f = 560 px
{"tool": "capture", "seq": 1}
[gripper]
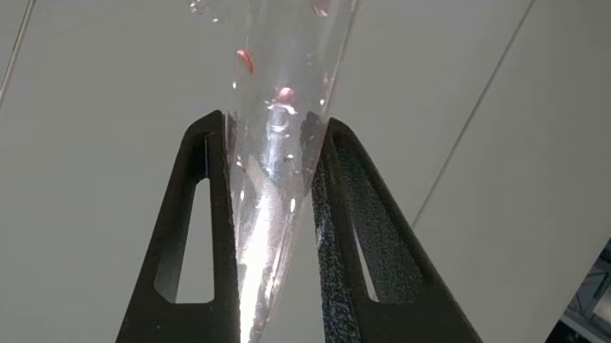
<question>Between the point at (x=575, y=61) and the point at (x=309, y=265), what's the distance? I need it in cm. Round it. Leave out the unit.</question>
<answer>36</answer>
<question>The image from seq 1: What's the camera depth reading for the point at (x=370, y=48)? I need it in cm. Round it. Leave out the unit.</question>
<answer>48</answer>
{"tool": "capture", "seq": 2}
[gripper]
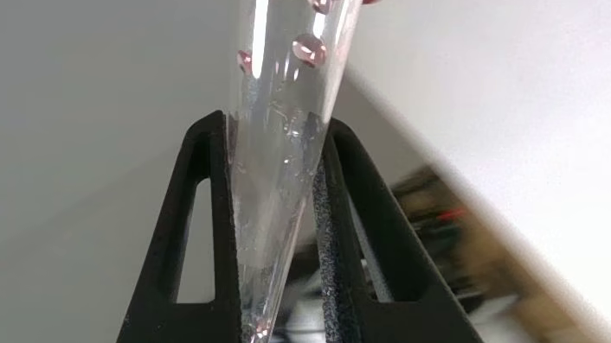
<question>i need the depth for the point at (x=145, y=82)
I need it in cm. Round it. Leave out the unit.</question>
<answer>51</answer>
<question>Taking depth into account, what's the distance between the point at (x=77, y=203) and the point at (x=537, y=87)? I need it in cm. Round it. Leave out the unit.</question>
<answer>45</answer>
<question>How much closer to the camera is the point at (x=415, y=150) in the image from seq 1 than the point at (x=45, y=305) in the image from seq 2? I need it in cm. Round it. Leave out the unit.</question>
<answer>11</answer>
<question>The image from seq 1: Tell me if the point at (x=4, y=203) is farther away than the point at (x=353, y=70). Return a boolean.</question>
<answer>False</answer>
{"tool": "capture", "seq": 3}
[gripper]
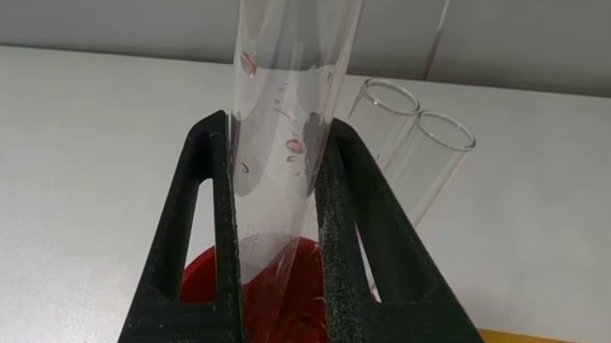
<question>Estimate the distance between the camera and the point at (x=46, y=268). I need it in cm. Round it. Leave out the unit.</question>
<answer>31</answer>
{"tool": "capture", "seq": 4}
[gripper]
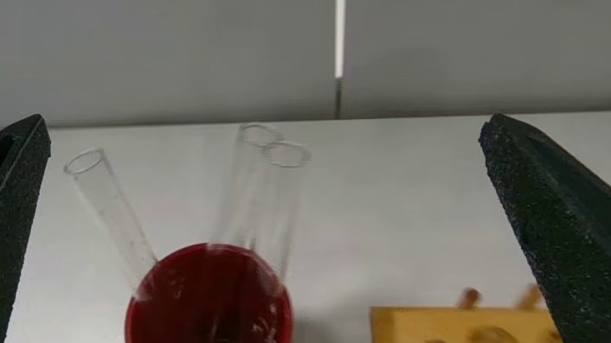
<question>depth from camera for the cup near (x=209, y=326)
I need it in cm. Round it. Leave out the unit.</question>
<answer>32</answer>
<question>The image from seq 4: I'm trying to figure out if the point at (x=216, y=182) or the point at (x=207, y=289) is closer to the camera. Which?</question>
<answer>point at (x=207, y=289)</answer>
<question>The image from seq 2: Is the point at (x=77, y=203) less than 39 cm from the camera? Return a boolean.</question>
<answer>False</answer>
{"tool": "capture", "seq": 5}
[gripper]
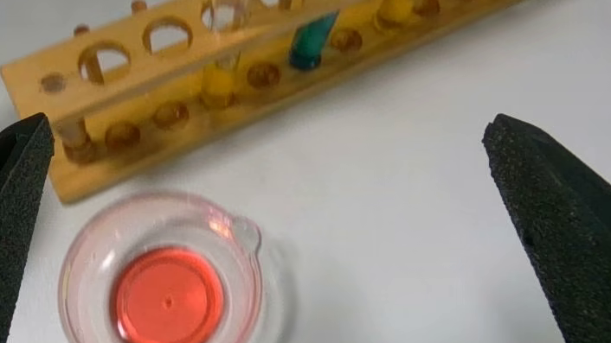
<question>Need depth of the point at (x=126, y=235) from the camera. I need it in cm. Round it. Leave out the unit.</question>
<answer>29</answer>
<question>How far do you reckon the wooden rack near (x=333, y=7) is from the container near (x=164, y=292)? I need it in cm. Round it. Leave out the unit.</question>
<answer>16</answer>
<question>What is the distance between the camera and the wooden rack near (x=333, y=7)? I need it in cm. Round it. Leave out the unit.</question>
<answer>27</answer>
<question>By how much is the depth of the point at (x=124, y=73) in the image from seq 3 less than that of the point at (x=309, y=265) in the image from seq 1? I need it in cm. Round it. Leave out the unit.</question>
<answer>16</answer>
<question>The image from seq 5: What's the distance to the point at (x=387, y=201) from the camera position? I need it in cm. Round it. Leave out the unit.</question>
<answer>32</answer>
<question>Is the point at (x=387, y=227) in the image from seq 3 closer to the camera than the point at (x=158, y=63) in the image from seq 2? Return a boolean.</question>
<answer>True</answer>
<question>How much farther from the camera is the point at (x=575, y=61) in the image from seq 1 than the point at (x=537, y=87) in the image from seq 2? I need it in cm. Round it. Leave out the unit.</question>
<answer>30</answer>
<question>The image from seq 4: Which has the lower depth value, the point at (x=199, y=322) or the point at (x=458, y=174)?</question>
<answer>point at (x=199, y=322)</answer>
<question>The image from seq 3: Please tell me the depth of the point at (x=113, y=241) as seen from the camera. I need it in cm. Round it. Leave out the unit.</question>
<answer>32</answer>
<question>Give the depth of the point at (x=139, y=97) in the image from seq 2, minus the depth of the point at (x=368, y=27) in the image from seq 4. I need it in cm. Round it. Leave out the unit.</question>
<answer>12</answer>
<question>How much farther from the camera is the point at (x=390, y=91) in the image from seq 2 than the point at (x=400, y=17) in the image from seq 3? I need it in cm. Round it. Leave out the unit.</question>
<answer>17</answer>
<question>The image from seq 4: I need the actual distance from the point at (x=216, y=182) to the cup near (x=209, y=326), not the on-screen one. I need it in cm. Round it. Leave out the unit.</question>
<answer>13</answer>
